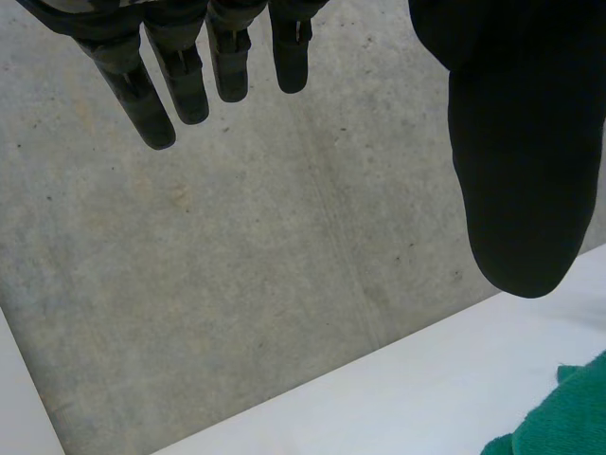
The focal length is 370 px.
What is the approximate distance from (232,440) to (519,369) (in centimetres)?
45.5

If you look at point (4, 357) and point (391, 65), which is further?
point (391, 65)

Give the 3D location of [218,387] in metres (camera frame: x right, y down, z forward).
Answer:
(-0.155, 0.283, 0.670)

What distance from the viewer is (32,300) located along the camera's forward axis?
0.604 m

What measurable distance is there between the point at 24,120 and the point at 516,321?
901 mm

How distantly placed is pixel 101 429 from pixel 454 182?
0.804 m

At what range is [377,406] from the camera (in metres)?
0.560

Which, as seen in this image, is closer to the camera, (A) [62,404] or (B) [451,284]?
(A) [62,404]

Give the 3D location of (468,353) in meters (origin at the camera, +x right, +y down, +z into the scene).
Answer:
(0.275, 0.205, 0.619)

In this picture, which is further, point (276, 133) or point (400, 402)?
point (276, 133)

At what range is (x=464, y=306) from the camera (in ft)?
2.532

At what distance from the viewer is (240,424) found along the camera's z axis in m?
0.636

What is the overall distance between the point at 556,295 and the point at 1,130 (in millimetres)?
1013

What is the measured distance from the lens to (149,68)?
2.073ft

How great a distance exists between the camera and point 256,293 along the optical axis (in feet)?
2.232

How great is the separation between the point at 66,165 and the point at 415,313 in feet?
2.262

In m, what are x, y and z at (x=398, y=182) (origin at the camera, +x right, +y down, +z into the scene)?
(0.187, -0.095, 0.736)

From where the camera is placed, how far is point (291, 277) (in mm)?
694

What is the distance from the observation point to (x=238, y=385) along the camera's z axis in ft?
2.221

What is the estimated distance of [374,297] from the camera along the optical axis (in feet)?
2.396

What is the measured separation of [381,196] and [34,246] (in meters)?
0.612
